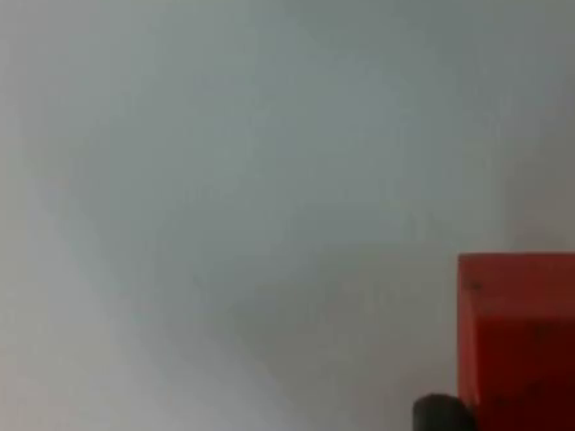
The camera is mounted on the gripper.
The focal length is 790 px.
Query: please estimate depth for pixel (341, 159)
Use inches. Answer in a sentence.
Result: From the lens, pixel (341, 159) is about 7.0 inches away.
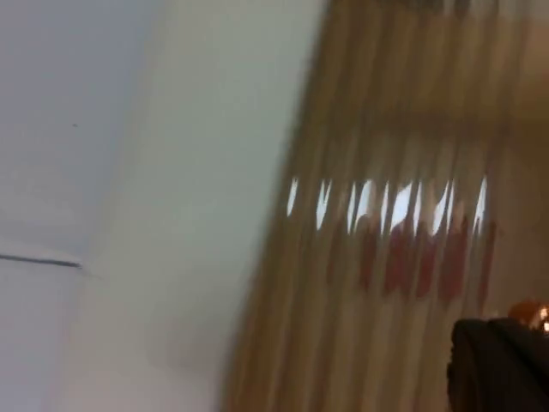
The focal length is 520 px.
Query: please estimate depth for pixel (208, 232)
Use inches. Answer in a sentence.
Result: From the lens, pixel (208, 232) is about 16.2 inches away.
